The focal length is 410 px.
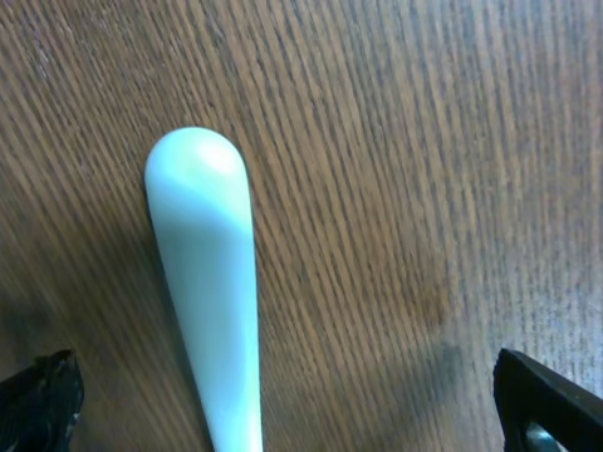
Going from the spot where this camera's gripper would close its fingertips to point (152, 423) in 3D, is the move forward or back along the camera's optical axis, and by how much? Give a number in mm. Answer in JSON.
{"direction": "forward", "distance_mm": 22}

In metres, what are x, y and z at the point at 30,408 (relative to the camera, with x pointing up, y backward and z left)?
(-0.035, -0.074, 0.051)

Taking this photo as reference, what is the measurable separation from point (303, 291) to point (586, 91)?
0.254ft

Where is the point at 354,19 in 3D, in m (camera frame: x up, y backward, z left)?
(0.042, -0.083, -0.011)

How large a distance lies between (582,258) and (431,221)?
4.0 cm

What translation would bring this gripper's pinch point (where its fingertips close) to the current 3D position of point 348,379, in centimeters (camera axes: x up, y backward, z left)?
(-0.8, -1.9, -1.9)

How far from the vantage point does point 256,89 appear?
0.286ft

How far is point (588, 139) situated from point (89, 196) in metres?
0.115

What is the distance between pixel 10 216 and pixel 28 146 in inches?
0.73

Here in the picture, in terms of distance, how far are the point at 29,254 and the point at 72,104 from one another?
3.9 cm

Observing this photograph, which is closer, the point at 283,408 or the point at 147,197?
the point at 147,197

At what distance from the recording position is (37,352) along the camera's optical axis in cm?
10.6

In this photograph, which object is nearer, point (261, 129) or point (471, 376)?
point (261, 129)

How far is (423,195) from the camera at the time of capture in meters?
0.097

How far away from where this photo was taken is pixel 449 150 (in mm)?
94

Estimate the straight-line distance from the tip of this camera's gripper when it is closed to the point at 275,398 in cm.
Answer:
2.5

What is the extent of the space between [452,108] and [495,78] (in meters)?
0.010

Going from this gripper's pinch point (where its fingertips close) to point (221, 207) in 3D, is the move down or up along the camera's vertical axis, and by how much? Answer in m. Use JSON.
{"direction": "up", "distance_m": 0.038}

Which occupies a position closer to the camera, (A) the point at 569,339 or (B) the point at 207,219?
(B) the point at 207,219

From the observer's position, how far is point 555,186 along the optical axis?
0.321ft

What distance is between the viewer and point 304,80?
3.43 inches

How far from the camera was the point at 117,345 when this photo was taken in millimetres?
106

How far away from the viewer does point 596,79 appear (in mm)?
90

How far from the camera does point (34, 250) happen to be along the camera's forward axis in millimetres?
96

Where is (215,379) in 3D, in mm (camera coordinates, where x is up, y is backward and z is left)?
(-38, -100, 21)
